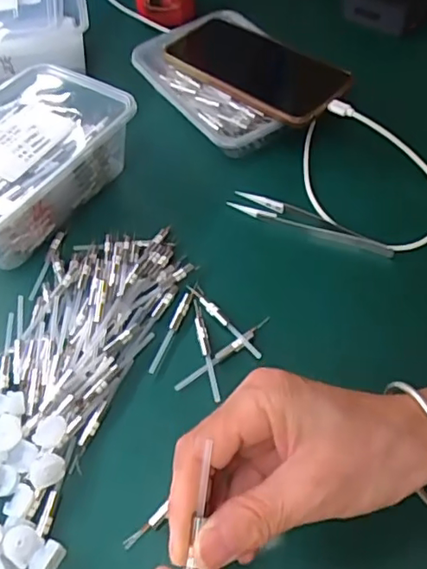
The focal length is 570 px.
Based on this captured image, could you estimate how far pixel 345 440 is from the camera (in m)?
0.24

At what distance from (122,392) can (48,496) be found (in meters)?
0.07

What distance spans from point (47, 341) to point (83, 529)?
0.375 ft

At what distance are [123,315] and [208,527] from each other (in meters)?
0.17

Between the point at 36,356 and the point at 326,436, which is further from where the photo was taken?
the point at 36,356

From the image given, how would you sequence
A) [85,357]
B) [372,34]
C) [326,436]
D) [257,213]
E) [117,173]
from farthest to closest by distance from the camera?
1. [372,34]
2. [117,173]
3. [257,213]
4. [85,357]
5. [326,436]

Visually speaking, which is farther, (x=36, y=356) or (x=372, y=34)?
(x=372, y=34)

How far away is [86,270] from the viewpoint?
40.2 centimetres

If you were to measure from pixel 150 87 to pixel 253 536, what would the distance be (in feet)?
1.26

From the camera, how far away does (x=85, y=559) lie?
31.1 centimetres

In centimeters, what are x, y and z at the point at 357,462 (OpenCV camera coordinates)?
(5.8, 7.1, 23.9)

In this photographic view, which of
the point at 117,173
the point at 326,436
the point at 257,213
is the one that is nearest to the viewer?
the point at 326,436

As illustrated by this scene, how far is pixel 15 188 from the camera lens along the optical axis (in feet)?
1.30

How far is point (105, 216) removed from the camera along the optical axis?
498mm

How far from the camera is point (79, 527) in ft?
1.05

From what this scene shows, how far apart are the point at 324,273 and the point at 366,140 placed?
11.6 cm

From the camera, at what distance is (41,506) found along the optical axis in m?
0.33

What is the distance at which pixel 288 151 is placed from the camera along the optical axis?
1.496ft

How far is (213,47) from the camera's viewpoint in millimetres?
549

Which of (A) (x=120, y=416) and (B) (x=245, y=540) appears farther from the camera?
(A) (x=120, y=416)

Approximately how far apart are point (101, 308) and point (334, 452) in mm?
190

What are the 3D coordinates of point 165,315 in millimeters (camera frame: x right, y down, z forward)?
(-32, 20, 388)

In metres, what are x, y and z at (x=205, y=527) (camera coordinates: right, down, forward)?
(-0.003, 0.098, 0.244)
